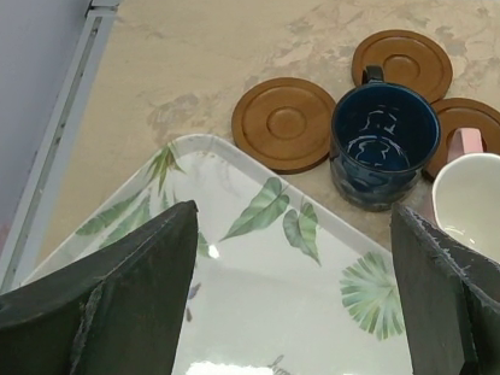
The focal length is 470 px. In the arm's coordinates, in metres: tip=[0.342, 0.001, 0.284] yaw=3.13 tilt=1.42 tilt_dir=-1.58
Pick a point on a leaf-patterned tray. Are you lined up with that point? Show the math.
Leaf-patterned tray: at (293, 329)
Spot straight below the gripper: (300, 349)
Gap right in the image ≈ -0.006 m
Gap up in the image ≈ 0.015 m
Image right, in the arm's axes = (cos(yaw), sin(yaw)) = (cos(3.13), sin(3.13)) = (-1.000, 0.012)
Image up, in the arm's axes = (-sin(yaw), cos(yaw)) = (-0.012, -1.000)
Move = gap right × image right + gap up × image up = -0.006 × (-1.000, 0.012) + 0.015 × (-0.012, -1.000) = (0.006, -0.015) m
Target = tip + move = (0.342, 0.001) + (0.006, -0.015) = (0.348, -0.014) m
Length of the move = √(0.006² + (-0.015)²) = 0.016 m
Lined up (within 0.02 m)? 0.016 < 0.02, so yes
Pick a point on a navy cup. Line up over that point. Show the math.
Navy cup: at (384, 124)
Spot straight below the gripper: (300, 349)
Gap right in the image ≈ 0.074 m
Gap up in the image ≈ 0.183 m
Image right, in the arm's axes = (cos(yaw), sin(yaw)) = (cos(3.13), sin(3.13)) = (-1.000, 0.012)
Image up, in the arm's axes = (-sin(yaw), cos(yaw)) = (-0.012, -1.000)
Move = gap right × image right + gap up × image up = 0.074 × (-1.000, 0.012) + 0.183 × (-0.012, -1.000) = (-0.076, -0.182) m
Target = tip + move = (0.342, 0.001) + (-0.076, -0.182) = (0.266, -0.181) m
Length of the move = √((-0.076)² + (-0.182)²) = 0.197 m
Lined up already (within 0.02 m)? 0.197 ≥ 0.02, so no
